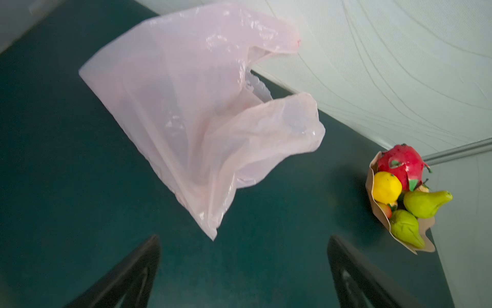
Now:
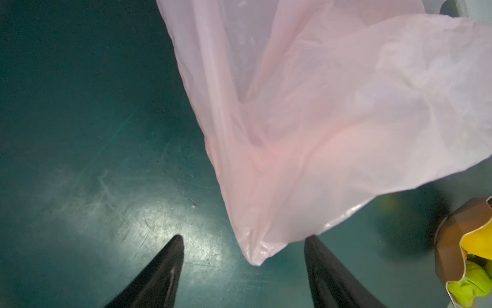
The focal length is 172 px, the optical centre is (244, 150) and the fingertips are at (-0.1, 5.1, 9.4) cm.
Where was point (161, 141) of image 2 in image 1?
[148, 210]
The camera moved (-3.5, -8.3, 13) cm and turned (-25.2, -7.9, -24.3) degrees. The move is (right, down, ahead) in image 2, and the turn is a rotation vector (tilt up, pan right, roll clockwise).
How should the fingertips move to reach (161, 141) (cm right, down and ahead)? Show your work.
In image 1: (148, 210)
Lens distortion: small, but non-square pixels can throw off triangulation
Depth ≈ 14.1 cm
Right of the camera ≈ -6.7 cm
Down from the camera ≈ -0.6 cm
Offset = (right, down, depth) - fingertips = (-6.7, -0.6, 14.1) - (-0.1, 5.1, 9.4) = (-6.6, -5.7, 4.7) cm
Would the fingertips close on that exact spot? no
